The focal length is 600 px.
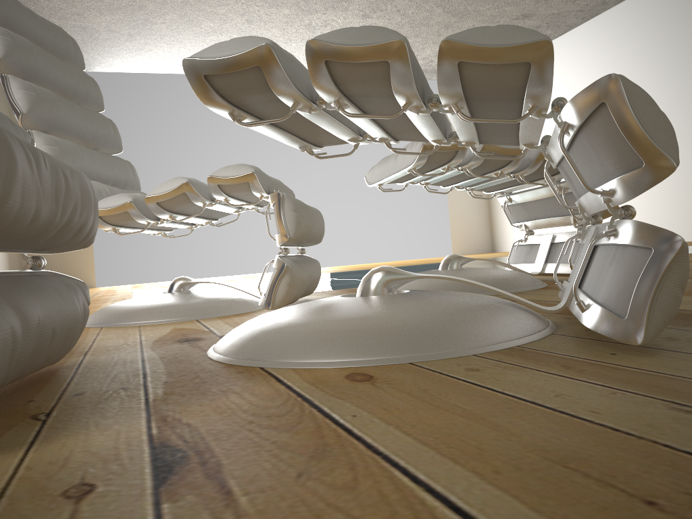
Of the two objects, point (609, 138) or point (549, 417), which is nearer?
point (549, 417)

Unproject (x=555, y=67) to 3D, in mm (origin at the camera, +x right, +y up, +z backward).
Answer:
(2454, 2037, -7029)

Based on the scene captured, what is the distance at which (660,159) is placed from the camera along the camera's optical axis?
0.61 meters

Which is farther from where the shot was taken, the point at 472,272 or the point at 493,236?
the point at 493,236

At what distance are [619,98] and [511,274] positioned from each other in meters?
1.08

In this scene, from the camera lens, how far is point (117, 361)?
907 mm

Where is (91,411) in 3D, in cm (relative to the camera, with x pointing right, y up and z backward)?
(-25, -17, -59)

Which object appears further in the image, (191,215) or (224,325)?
(191,215)

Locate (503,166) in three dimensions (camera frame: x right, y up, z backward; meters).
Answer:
(0.43, 0.20, -1.62)

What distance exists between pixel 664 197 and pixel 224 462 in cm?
620

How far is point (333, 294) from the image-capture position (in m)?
2.10

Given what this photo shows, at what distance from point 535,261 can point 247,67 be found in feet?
4.54

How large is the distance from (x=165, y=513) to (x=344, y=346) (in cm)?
42

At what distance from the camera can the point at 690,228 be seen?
18.0 ft

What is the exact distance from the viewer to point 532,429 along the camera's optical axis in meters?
0.42

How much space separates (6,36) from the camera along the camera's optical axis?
157cm

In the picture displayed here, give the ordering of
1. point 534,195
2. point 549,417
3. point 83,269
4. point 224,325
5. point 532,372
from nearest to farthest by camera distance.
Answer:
point 549,417, point 532,372, point 224,325, point 534,195, point 83,269

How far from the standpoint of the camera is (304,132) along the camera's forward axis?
1.05 m

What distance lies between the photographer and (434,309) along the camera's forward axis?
2.67 feet

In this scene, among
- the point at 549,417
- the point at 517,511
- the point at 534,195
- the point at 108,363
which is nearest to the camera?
the point at 517,511

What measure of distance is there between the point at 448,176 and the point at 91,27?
4994 millimetres

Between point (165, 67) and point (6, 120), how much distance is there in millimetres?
6487

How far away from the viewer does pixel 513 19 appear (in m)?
6.27
